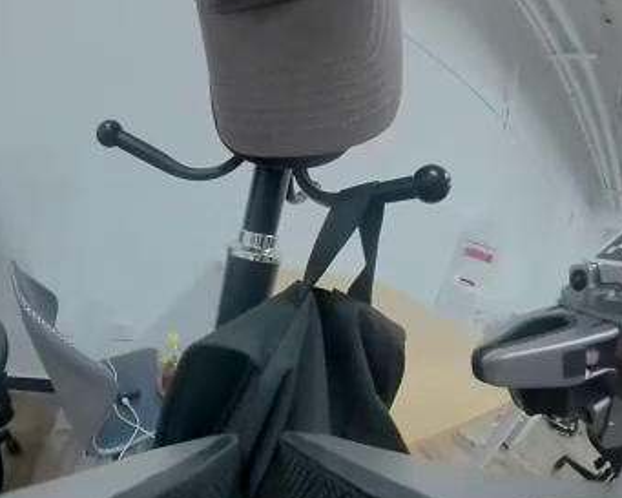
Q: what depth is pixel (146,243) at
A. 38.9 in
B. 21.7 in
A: A. 38.9 in
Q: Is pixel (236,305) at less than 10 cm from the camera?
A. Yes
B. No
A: B. No
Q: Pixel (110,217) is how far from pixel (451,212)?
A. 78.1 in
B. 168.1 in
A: A. 78.1 in
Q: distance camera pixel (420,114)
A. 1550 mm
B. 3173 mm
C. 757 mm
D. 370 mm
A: A. 1550 mm
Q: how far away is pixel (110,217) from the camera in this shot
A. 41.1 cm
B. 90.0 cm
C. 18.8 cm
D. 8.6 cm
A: B. 90.0 cm
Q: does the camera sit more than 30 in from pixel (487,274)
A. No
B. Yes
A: B. Yes
